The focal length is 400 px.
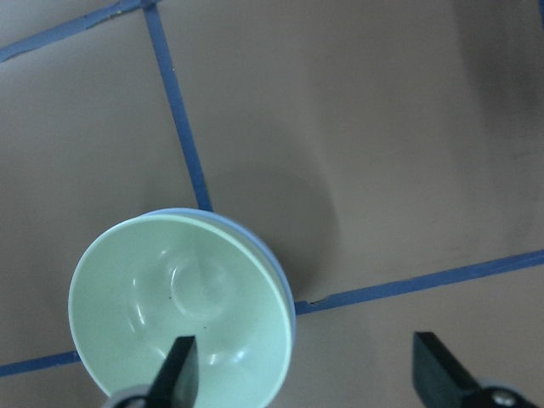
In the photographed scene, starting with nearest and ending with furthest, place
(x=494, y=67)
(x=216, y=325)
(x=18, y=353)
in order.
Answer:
1. (x=494, y=67)
2. (x=216, y=325)
3. (x=18, y=353)

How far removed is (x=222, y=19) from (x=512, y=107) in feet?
0.689

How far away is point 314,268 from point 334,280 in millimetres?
18

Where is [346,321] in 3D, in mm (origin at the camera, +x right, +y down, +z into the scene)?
(56, 91, 305)

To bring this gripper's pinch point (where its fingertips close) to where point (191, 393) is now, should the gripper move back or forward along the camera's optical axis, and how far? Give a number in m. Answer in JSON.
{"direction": "back", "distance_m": 0.023}

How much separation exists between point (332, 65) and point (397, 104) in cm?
5.3

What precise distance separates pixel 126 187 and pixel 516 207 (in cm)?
28.9

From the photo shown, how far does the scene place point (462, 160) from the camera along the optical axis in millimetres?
276

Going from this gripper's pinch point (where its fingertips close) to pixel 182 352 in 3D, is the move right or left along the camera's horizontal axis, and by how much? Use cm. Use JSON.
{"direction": "left", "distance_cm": 4.3}

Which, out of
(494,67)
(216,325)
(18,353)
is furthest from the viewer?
(18,353)

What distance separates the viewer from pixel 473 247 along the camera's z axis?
0.283m

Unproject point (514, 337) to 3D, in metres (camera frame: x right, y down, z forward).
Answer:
(0.177, 0.098, 0.288)

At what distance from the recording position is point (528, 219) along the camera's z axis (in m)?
0.275

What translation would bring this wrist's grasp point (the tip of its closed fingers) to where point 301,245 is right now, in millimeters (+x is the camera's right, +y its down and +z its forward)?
(9, -26, 140)

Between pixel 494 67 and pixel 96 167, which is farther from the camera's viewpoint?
pixel 96 167

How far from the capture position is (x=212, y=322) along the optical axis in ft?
1.001

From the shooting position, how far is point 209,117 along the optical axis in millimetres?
296

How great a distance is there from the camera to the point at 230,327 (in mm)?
294

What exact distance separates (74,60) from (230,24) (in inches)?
4.93

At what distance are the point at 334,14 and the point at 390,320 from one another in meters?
0.226

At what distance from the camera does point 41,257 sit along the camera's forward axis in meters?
0.334

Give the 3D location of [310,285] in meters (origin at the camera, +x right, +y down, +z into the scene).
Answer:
(0.028, 0.062, 0.304)

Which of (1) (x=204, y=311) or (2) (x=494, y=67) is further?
(1) (x=204, y=311)

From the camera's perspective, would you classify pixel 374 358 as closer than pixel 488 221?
No

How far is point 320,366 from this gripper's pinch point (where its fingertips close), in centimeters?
17.1

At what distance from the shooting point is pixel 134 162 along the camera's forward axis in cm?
30.9

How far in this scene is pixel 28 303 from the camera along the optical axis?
0.342 m
